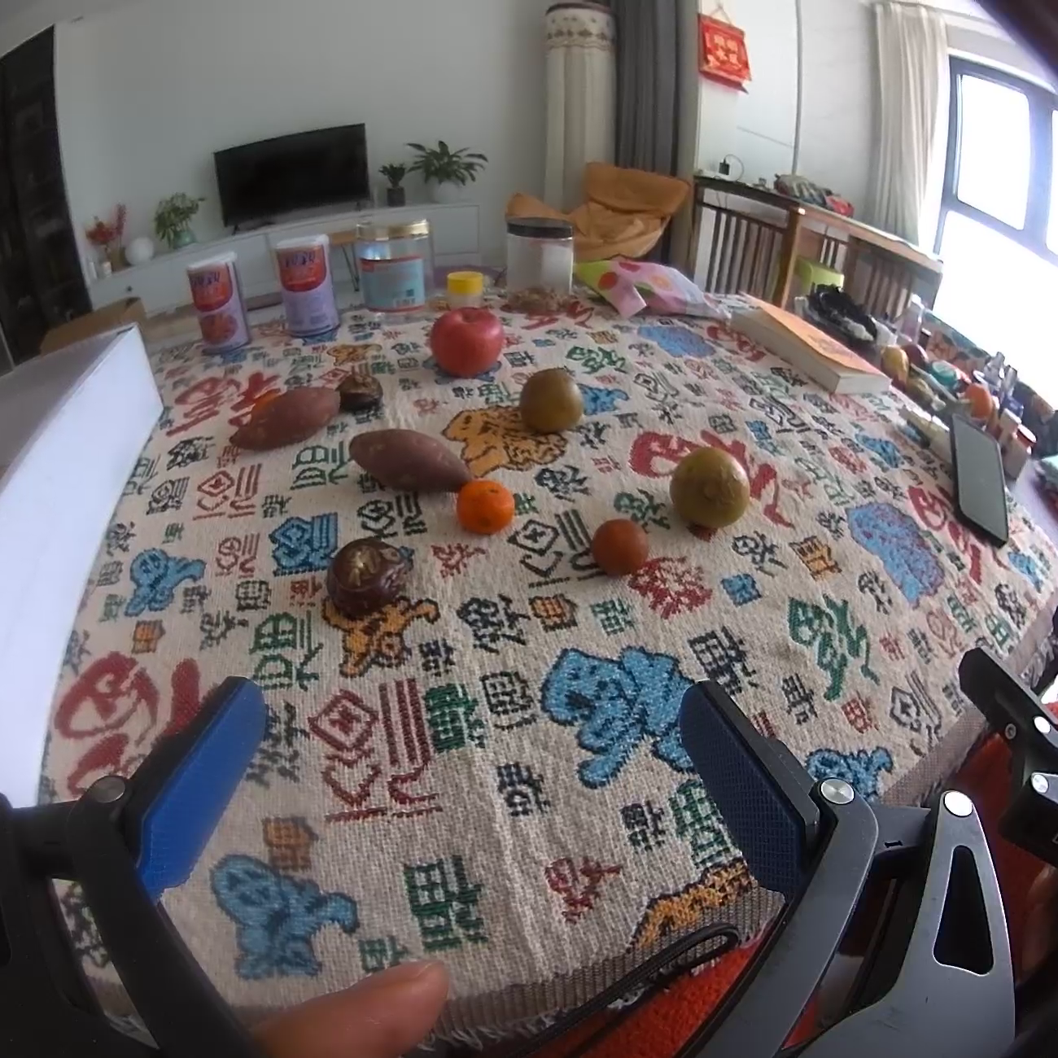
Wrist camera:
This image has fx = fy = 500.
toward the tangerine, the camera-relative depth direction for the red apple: closer
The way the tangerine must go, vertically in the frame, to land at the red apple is up.
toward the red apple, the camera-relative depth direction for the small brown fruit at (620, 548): farther
